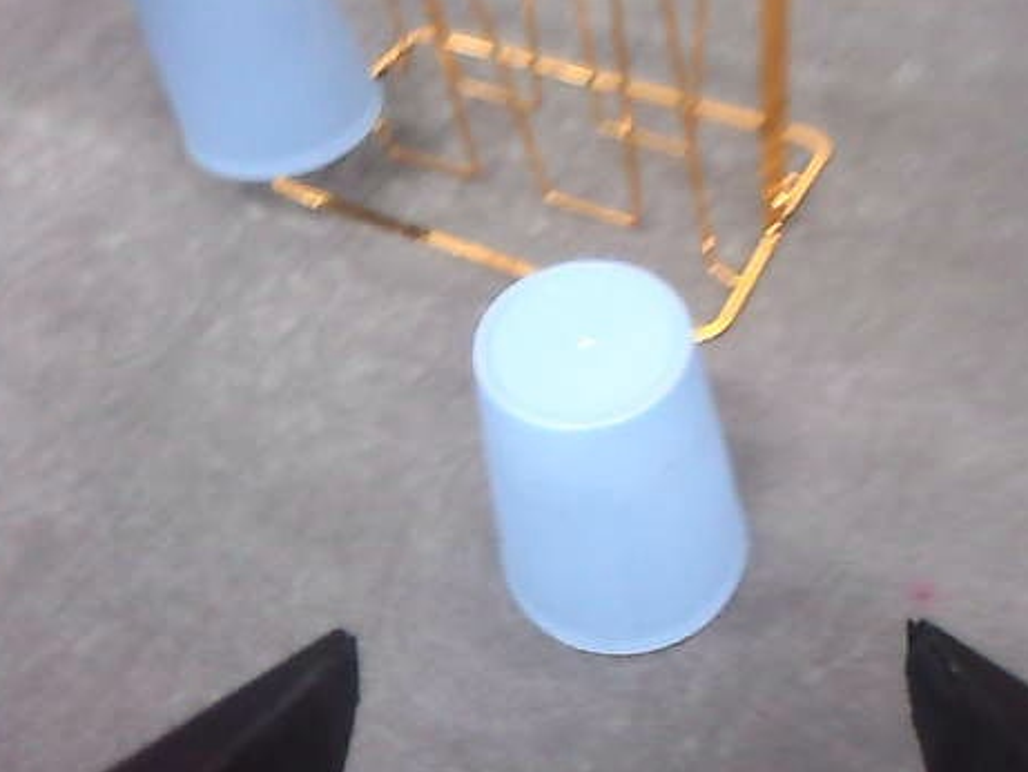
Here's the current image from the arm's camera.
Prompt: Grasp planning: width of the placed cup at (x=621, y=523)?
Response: Around 6.5cm across.

